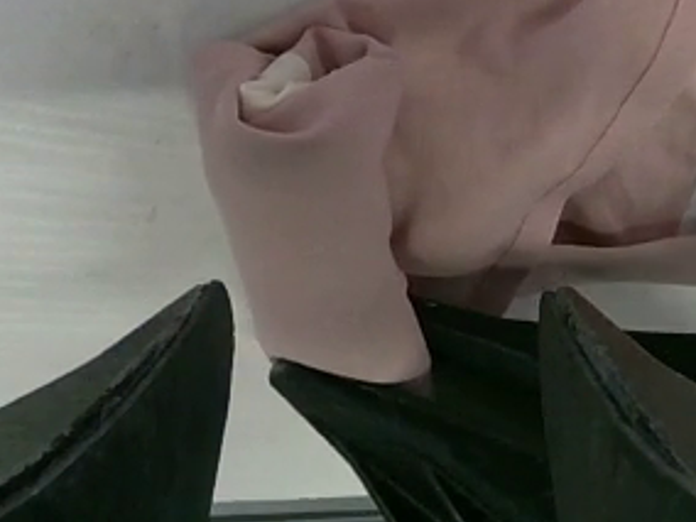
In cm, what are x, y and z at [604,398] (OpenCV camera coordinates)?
(2.6, 1.4, 9.7)

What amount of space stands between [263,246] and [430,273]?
0.048m

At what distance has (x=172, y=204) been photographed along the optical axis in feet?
0.662

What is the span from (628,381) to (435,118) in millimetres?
101

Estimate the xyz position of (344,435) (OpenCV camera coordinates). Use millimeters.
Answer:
(0, 37, 213)

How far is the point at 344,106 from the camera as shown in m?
0.169

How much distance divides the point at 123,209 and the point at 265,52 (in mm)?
46

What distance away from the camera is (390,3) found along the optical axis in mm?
178

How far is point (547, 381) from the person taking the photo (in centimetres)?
14.0

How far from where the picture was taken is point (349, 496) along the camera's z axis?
0.296 meters

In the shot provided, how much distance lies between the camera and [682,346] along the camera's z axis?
197 mm

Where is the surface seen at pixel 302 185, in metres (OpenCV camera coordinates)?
(-0.008, -0.014, 0.173)

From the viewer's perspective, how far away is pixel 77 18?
0.551 ft

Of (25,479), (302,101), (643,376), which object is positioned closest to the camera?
(25,479)

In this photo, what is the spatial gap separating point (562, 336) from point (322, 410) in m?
0.095

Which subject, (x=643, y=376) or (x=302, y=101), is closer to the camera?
(x=643, y=376)

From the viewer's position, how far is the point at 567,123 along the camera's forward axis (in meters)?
0.187

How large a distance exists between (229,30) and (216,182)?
0.093ft

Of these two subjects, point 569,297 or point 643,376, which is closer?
point 643,376

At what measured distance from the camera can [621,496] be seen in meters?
0.090

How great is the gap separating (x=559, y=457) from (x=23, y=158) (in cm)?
11.4

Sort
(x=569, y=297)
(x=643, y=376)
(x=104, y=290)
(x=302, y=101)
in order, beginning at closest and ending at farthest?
1. (x=643, y=376)
2. (x=569, y=297)
3. (x=302, y=101)
4. (x=104, y=290)

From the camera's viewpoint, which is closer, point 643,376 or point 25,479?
point 25,479
